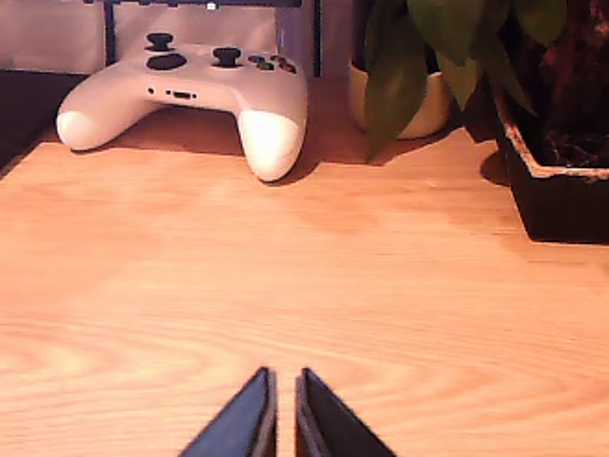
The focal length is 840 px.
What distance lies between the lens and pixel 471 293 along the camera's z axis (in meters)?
0.39

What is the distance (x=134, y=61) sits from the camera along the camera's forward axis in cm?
52.6

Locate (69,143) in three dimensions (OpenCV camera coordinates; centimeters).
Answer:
(-14.5, -5.3, 51.2)

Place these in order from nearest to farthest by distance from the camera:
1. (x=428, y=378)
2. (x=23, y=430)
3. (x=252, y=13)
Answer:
(x=23, y=430) → (x=428, y=378) → (x=252, y=13)

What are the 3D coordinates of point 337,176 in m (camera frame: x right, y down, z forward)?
(0.019, -0.030, 0.486)

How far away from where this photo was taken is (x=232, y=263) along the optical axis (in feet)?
1.35

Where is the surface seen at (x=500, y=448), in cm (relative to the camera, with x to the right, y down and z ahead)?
(7.0, 7.9, 30.8)

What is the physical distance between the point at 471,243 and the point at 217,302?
13.2 centimetres

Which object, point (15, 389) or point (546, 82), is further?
point (546, 82)

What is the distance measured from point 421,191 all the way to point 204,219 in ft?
0.40

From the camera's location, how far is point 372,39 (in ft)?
1.59

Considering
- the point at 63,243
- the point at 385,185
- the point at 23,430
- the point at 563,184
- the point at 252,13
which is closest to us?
the point at 23,430

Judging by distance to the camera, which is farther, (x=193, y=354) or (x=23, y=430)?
(x=193, y=354)

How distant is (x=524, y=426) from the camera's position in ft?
1.04

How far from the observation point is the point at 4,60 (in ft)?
2.08

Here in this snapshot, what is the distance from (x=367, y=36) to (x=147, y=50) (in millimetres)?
148

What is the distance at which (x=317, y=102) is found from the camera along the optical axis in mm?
577

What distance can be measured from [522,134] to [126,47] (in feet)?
1.02

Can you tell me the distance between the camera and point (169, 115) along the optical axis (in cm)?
56.2

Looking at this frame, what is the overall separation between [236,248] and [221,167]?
9.0 centimetres

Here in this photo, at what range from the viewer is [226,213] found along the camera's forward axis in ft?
1.48

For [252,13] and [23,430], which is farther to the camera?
[252,13]

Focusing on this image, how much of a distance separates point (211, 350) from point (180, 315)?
2.9 cm
